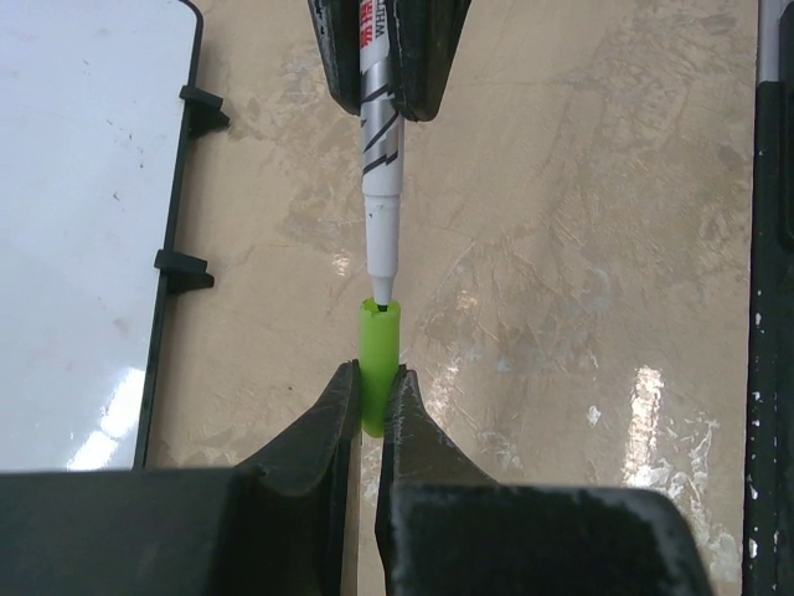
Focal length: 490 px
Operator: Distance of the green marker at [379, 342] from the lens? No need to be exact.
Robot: It's about 13cm away.
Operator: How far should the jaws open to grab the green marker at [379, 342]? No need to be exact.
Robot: Around 1cm, I'd say.
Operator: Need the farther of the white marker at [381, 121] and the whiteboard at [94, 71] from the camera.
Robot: The farther one is the whiteboard.
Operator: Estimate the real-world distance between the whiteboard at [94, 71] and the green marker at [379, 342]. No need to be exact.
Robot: approx 37cm
